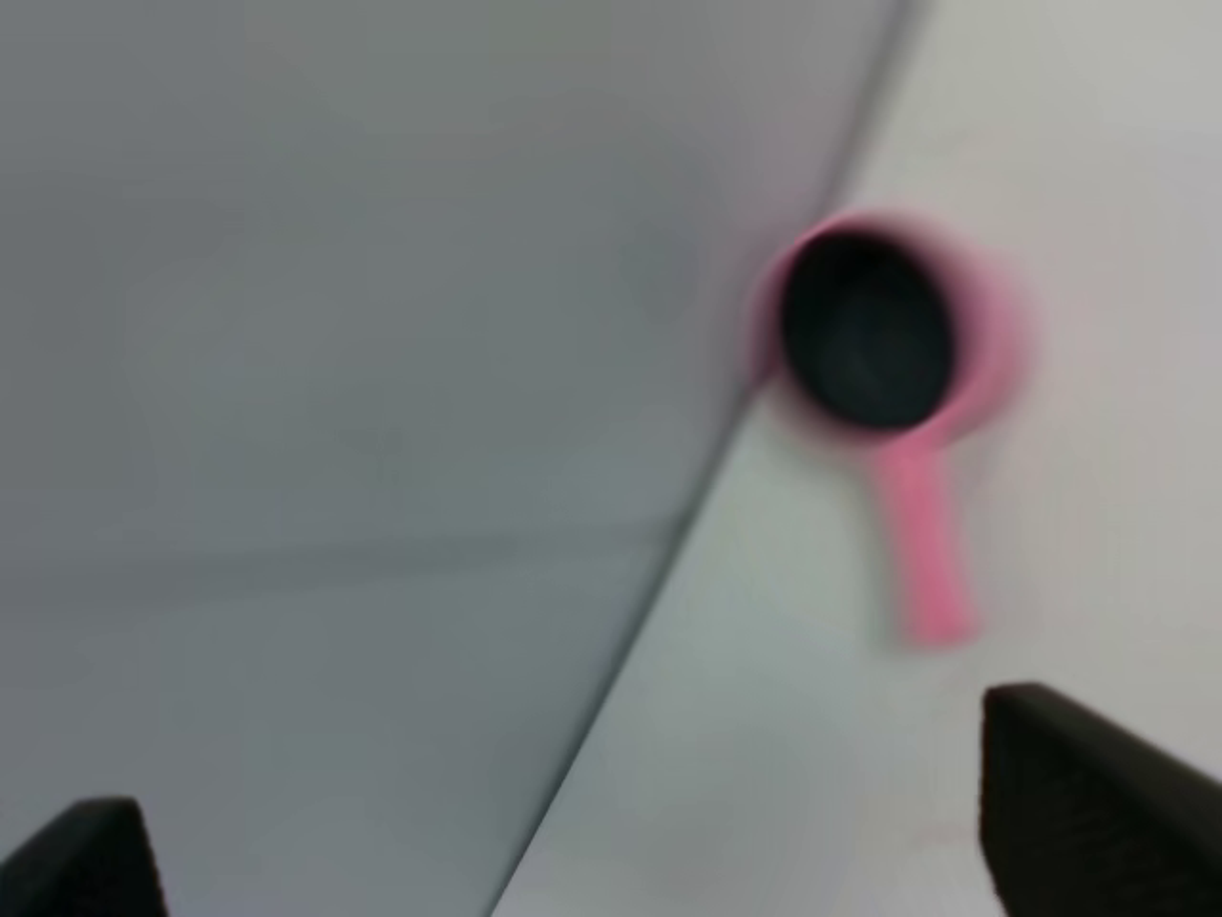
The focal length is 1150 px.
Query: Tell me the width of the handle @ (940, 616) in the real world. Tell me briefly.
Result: The width across the handle @ (940, 616) works out to 1.0 inches.
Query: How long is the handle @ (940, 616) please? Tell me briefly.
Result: Judging from the image, the handle @ (940, 616) is about 3.1 inches long.
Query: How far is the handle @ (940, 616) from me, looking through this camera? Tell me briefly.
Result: From the lens, the handle @ (940, 616) is about 17.8 inches away.
